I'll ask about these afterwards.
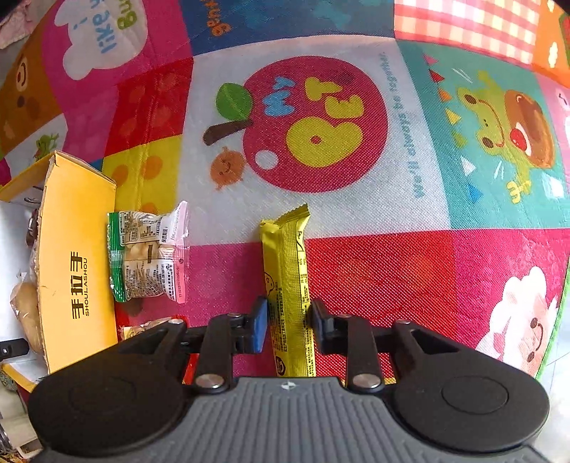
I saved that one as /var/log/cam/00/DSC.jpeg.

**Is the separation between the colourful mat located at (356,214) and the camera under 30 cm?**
Yes

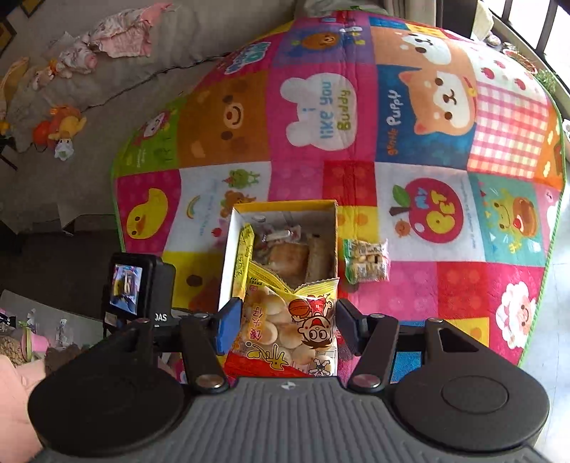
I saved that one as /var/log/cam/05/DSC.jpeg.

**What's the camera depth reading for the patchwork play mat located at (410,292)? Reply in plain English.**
Roughly 38.8 cm from the viewpoint.

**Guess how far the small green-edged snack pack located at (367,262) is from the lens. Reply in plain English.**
Estimated at 40.5 cm.

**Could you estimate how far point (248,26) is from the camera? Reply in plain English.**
It's about 76.5 cm away.

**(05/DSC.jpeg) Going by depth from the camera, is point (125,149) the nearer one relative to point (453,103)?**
No

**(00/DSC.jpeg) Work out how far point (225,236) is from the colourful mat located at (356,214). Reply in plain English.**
Best guess: 9.1 cm.

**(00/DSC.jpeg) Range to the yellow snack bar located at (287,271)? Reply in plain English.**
It's 13.8 cm away.

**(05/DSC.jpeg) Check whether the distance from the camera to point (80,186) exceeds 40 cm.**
Yes

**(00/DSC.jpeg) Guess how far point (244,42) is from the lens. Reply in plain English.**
Its depth is about 20.5 cm.

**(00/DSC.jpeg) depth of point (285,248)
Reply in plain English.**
14.0 cm or so.

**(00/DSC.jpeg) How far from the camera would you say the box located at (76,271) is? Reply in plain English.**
Looks like 15.6 cm.

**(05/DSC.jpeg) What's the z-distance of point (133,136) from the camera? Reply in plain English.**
Looks like 58.4 cm.

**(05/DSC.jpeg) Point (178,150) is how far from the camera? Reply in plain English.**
Roughly 51.5 cm.

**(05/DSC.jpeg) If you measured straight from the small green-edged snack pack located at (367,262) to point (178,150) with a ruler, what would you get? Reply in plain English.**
I get 43.4 cm.

